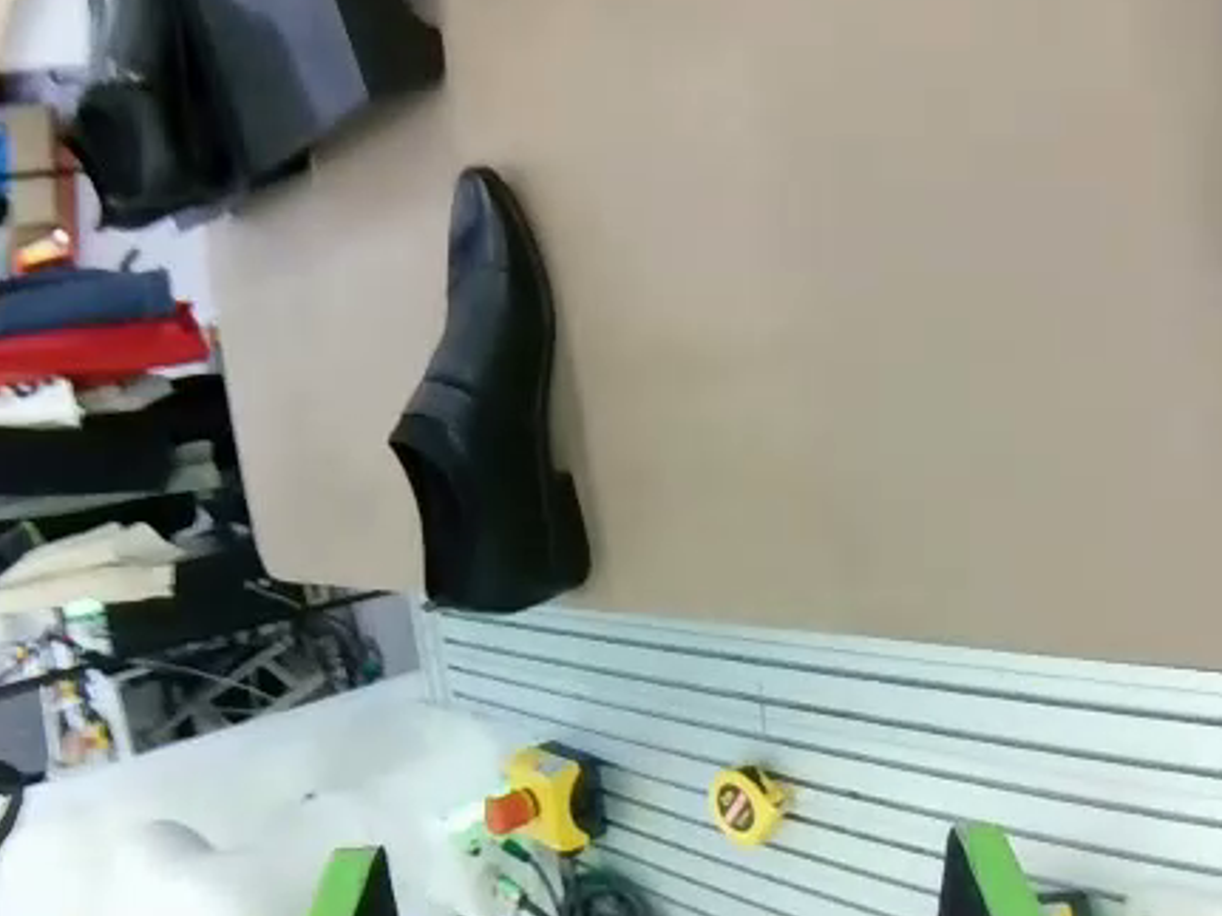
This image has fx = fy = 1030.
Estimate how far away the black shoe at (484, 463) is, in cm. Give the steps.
Actual span ≈ 23.6 cm
Edge pixels: (451, 237), (506, 610)
Span in the image = √((506 - 451)² + (610 - 237)²) = 377 px
Depth = focal length · actual span / span in the image = 1030 · 23.6 / 377 = 64.5 cm
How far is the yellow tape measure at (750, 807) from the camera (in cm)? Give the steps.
Actual span ≈ 6.0 cm
Edge pixels: (718, 775), (772, 829)
Span in the image = √((772 - 718)² + (829 - 775)²) = 76 px
Depth = focal length · actual span / span in the image = 1030 · 6.0 / 76 = 81.3 cm
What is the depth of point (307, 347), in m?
0.881
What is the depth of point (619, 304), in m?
0.567
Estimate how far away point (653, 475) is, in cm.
57.8
